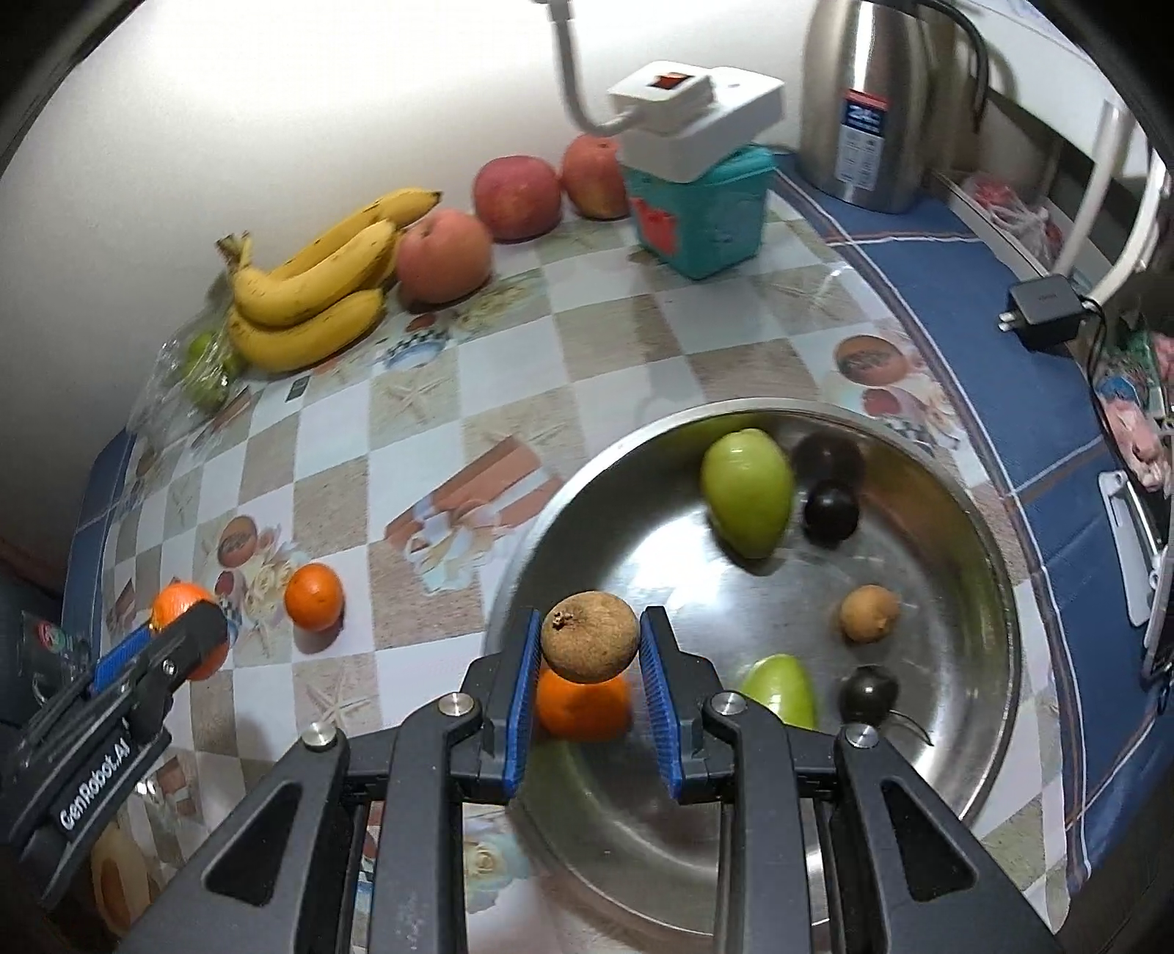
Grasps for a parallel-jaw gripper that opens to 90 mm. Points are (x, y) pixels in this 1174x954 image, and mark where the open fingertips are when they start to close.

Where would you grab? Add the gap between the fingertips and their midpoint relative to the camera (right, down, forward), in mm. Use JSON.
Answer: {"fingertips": [[316, 652], [340, 553]], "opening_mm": 58, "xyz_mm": [-142, 54, 216]}

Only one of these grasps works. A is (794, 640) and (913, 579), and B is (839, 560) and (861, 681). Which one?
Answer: A

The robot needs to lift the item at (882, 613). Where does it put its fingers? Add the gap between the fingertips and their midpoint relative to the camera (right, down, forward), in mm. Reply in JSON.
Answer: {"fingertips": [[806, 617], [910, 614]], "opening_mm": 54, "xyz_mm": [122, 49, 168]}

